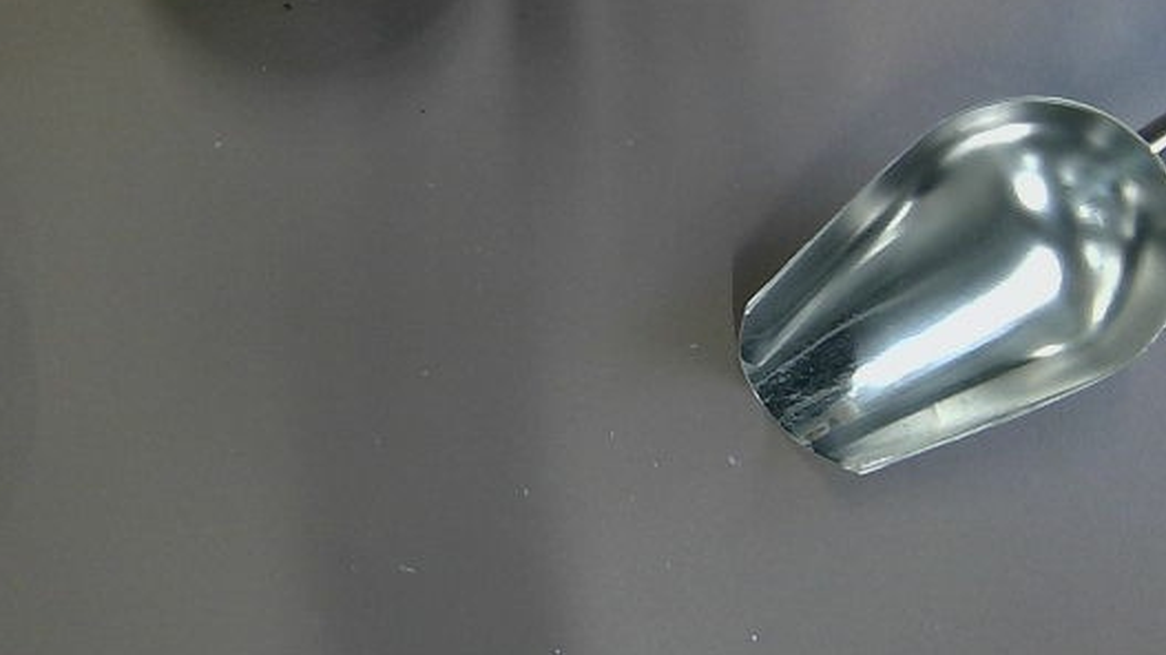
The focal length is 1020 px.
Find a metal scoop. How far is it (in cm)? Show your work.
Position in the image: (1012, 260)
Edge pixels: (965, 111), (1085, 384)
Size in pixels = √((1085 - 965)² + (384 - 111)²) = 298 px
True size ≈ 9.8 cm
Depth = focal length · true size / size in pixels = 1020 · 9.8 / 298 = 33.5 cm
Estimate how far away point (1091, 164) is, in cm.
33.3
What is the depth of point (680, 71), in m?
0.38
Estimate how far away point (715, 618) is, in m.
0.37
